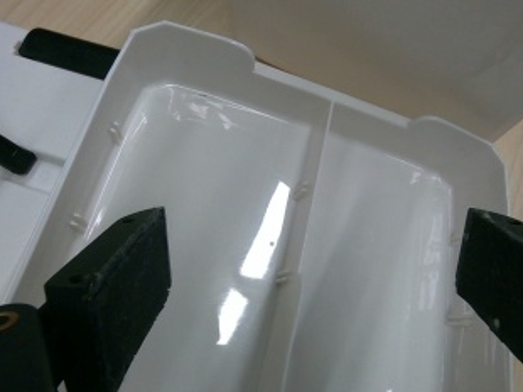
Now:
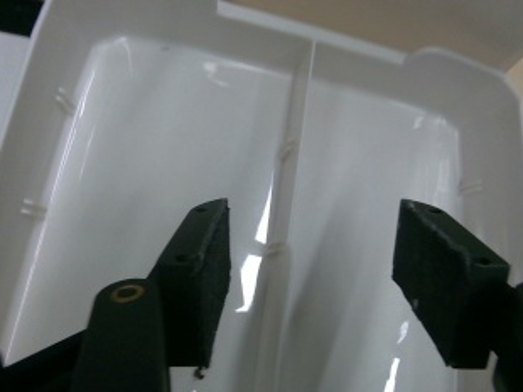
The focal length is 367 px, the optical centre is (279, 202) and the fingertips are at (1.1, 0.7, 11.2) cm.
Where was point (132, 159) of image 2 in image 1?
[167, 187]
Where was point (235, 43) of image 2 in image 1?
[265, 96]
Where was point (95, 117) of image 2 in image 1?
[138, 148]
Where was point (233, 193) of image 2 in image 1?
[251, 225]
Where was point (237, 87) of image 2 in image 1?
[262, 133]
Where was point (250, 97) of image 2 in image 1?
[273, 142]
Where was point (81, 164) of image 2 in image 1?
[122, 188]
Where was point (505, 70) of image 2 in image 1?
[493, 140]
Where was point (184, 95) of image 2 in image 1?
[216, 136]
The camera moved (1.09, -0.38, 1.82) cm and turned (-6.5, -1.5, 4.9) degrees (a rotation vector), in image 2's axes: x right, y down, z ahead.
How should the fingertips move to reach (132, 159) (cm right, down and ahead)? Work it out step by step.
Match in image 1: (167, 187)
Lens distortion: small
Without the rotation = (167, 187) rotated by (6.5, 1.5, -4.9) degrees = (174, 155)
Disparity in x = 174 - 132 = 42 px
Pixels from centre = 174 - 279 = -105 px
Depth = (focal length * move right - pixels from centre * move ahead) / disparity = (367 * 1.09 - (-105) * 1.82) / 42 = (400.03 - (-191.1)) / 42 = 591.13 / 42 = 14.1 cm
Right of the camera = (x - centre x) * depth / focal length = (132 - 279) * 14.1 / 367 = -5.6 cm
Down from the camera = (y - centre y) * depth / focal length = (159 - 202) * 14.1 / 367 = -1.7 cm
From the fingertips = (right, down, depth) - fingertips = (-5.6, -1.7, 14.1) - (1.1, 0.7, 11.2) = (-6.7, -2.4, 2.9) cm
Between the fingers? no
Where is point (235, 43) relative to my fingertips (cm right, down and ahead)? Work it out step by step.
Match in image 1: (265, 96)
Lens distortion: small
Without the rotation = (265, 96) rotated by (6.5, 1.5, -4.9) degrees = (263, 51)
Disparity in x = 263 - 235 = 28 px
Pixels from centre = 263 - 279 = -16 px
Depth = (focal length * move right - pixels from centre * move ahead) / disparity = (367 * 1.09 - (-16) * 1.82) / 28 = (400.03 - (-29.12)) / 28 = 429.15 / 28 = 15.3 cm
Right of the camera = (x - centre x) * depth / focal length = (235 - 279) * 15.3 / 367 = -1.8 cm
Down from the camera = (y - centre y) * depth / focal length = (43 - 202) * 15.3 / 367 = -6.6 cm
From the fingertips = (right, down, depth) - fingertips = (-1.8, -6.6, 15.3) - (1.1, 0.7, 11.2) = (-2.9, -7.3, 4.1) cm
Between the fingers? no
